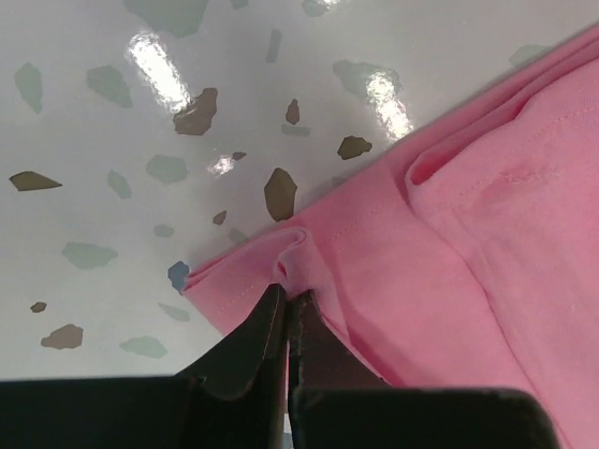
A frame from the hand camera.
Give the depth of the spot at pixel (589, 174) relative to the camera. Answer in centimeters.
15.6 centimeters.

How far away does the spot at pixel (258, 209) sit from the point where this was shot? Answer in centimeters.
16.5 centimeters.

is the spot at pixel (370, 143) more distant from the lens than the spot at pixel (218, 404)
Yes.

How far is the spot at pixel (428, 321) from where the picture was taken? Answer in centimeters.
18.0 centimeters.

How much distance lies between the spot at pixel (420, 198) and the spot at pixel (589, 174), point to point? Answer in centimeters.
7.1 centimeters.

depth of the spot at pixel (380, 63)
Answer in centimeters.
14.4 centimeters.

